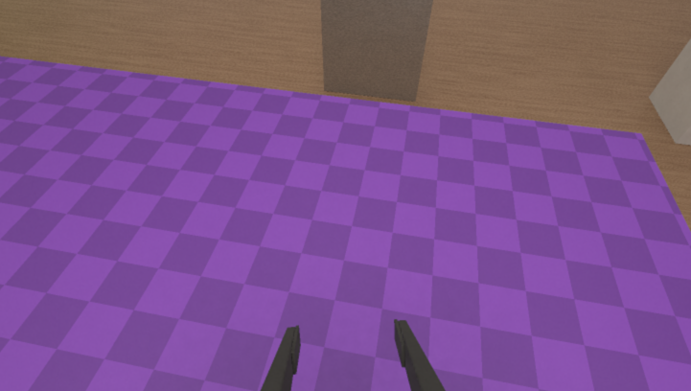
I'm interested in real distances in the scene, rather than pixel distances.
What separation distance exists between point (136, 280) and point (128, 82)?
331 mm

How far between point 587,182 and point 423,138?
0.185m

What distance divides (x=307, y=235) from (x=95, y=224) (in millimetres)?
205

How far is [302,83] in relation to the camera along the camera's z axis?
2.143 meters

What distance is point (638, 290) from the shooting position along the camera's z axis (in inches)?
12.60

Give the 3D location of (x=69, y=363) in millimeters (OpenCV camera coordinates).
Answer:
(-205, 125, 277)

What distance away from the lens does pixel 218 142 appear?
447 millimetres

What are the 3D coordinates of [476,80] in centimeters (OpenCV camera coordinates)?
(75.9, -66.1, 218.1)

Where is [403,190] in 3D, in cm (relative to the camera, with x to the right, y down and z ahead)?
(6.1, -0.6, 39.8)

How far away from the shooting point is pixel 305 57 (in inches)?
92.29

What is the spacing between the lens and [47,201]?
383mm

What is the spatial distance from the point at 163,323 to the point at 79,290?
0.085m

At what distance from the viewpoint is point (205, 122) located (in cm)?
47.2

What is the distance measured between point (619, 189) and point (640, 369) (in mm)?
199

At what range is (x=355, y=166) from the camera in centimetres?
42.1

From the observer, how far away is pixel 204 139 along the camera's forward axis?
1.477 ft

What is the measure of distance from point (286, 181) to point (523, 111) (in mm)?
1922

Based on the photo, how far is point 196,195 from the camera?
390 millimetres
